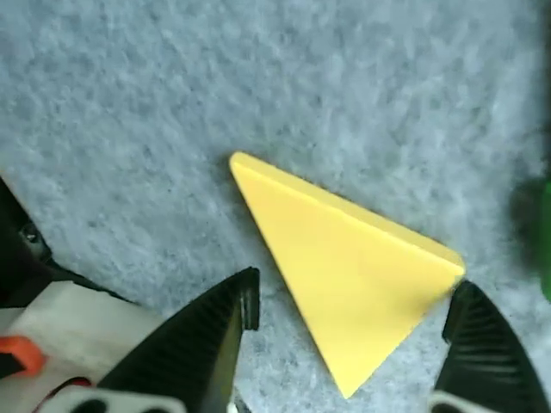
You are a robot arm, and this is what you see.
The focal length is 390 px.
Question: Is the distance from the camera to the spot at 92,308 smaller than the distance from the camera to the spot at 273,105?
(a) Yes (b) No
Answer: (b)

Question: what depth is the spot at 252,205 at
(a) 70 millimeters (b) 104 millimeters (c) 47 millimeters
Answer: (b)

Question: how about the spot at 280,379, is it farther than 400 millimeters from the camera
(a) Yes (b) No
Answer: (b)

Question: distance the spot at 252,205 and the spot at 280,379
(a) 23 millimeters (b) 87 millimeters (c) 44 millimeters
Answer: (b)

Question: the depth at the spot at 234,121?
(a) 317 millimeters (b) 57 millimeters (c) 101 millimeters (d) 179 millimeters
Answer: (c)

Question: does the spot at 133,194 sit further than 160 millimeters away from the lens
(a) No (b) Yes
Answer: (a)

